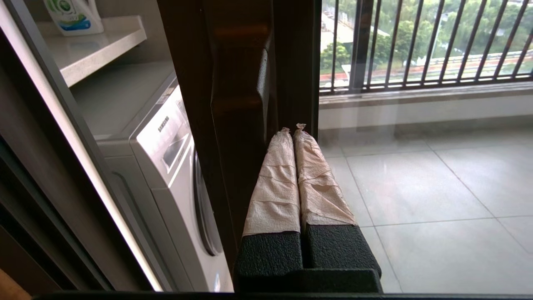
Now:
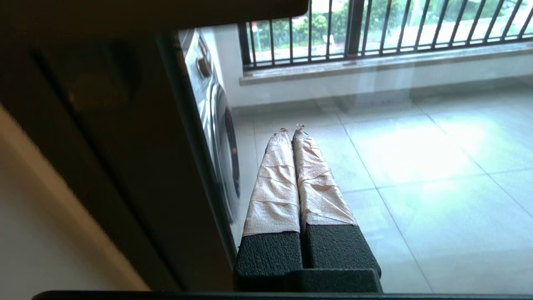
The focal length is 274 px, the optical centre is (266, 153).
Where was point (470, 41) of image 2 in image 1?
[479, 78]
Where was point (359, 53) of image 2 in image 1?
[364, 87]
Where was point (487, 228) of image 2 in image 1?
[492, 278]
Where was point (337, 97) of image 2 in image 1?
[340, 128]
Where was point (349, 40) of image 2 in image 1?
[355, 74]
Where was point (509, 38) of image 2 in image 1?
[519, 76]
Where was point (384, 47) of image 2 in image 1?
[390, 82]
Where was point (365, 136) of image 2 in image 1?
[367, 170]
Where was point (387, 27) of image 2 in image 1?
[391, 63]
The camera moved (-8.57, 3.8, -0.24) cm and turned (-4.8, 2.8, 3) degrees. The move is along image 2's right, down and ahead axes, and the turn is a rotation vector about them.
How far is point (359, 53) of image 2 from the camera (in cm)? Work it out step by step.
In image 1: (364, 87)
Lens distortion: small
Without the rotation = (364, 87) rotated by (4.8, -2.8, -3) degrees = (347, 59)
Shift in x = 347 - 359 = -12 px
Pixels from centre = 347 - 266 = 81 px
Depth = (focal length · move right - pixels from centre · move ahead) / shift = (274 · (-8.57) - 81 · (-0.24)) / (-12) = (-2348.18 - (-19.44)) / (-12) = -2328.74 / (-12) = 194.1 cm
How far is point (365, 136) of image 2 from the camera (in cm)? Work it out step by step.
In image 1: (367, 170)
Lens distortion: small
Without the rotation = (367, 170) rotated by (4.8, -2.8, -3) degrees = (352, 142)
Shift in x = 352 - 365 = -13 px
Pixels from centre = 352 - 266 = 86 px
Depth = (focal length · move right - pixels from centre · move ahead) / shift = (274 · (-8.57) - 86 · (-0.24)) / (-13) = (-2348.18 - (-20.64)) / (-13) = -2327.54 / (-13) = 179.0 cm
